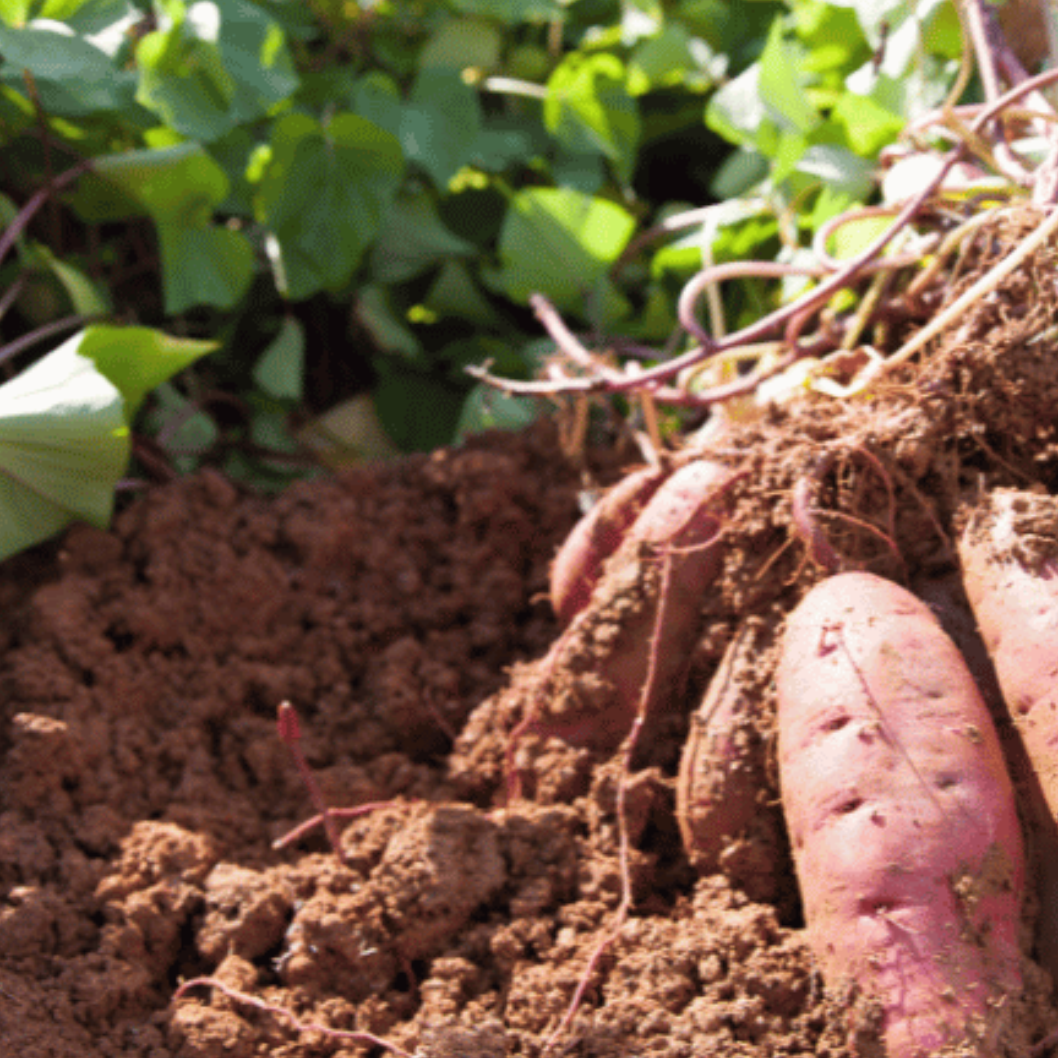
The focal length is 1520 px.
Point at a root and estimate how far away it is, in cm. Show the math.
Pixel: (620, 819)
Edge pixels: (547, 1054), (669, 549)
Span in the image = sqrt((669 - 547)^2 + (1054 - 549)^2) = 520 px
Actual span ≈ 15.9 cm
Distance = focal length * actual span / span in the image = 1520 * 15.9 / 520 = 46.5 cm
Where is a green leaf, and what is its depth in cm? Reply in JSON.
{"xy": [18, 466], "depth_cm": 52.1}
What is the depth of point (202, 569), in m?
0.553
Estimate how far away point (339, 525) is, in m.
0.572
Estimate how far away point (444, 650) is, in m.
0.545
